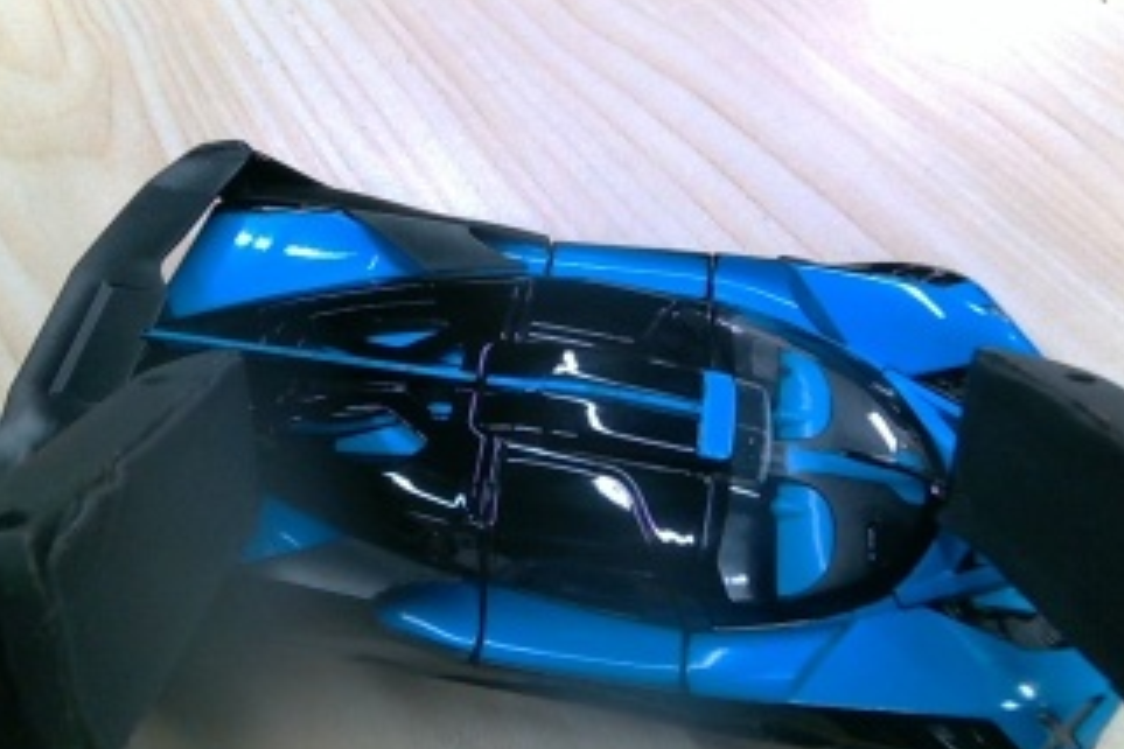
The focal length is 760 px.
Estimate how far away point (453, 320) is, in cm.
10.3
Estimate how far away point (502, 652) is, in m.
0.091
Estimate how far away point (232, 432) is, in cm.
8.0
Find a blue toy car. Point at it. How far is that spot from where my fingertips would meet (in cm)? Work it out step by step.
Where the fingertips would meet: at (594, 382), depth ≈ 11.2 cm
Blue toy car: at (632, 432), depth ≈ 9.1 cm
Forward = object depth - fingertip depth = 9.1 - 11.2 = -2.1 cm
Right of the fingertips ≈ 0.3 cm
Down from the fingertips ≈ 0.5 cm
Straight-line distance = √(forward² + right² + down²) = √((-2.1)² + 0.3² + 0.5²) = 2.2 cm
